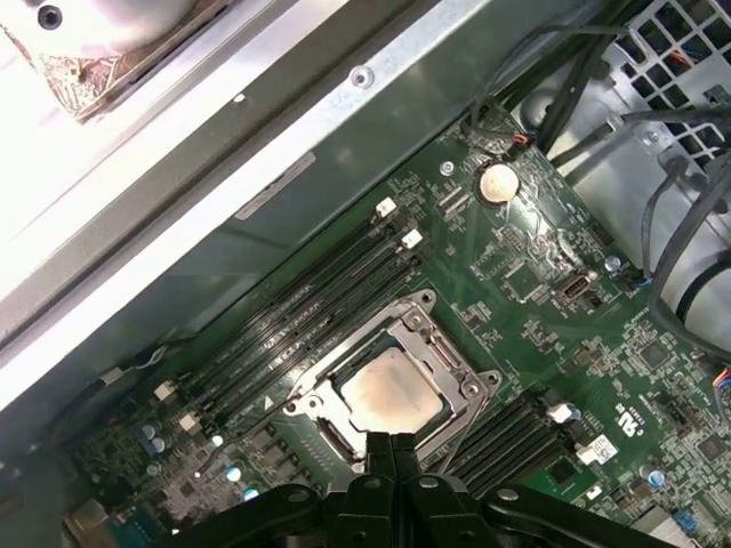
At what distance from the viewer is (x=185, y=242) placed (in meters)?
0.095

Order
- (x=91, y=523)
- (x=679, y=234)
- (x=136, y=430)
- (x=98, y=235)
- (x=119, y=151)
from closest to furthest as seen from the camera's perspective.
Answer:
(x=98, y=235)
(x=679, y=234)
(x=91, y=523)
(x=136, y=430)
(x=119, y=151)

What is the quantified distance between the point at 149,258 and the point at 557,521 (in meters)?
0.106

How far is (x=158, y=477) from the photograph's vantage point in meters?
0.248

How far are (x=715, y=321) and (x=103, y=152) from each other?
1.210ft

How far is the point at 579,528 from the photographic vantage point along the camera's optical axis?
0.315ft

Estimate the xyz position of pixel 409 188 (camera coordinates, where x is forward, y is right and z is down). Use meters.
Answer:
(0.242, 0.025, -0.048)

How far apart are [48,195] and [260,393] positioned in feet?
0.591

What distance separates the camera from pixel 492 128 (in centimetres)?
23.9

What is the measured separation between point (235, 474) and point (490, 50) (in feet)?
0.764

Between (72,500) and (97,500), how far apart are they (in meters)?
0.014

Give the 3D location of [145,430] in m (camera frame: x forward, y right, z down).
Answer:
(0.240, -0.116, 0.081)

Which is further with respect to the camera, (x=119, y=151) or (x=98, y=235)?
(x=119, y=151)

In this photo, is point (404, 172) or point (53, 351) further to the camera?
point (404, 172)

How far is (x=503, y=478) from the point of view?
0.237 meters

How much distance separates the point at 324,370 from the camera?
0.242m

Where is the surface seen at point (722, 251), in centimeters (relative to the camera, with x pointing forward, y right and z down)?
(24.7, 19.8, -1.5)

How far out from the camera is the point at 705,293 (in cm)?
25.0

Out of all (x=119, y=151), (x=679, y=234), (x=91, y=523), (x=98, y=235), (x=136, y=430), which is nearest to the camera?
(x=98, y=235)

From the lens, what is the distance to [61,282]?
94 millimetres

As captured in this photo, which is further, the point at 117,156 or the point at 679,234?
the point at 117,156

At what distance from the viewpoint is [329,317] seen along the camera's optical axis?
0.242m
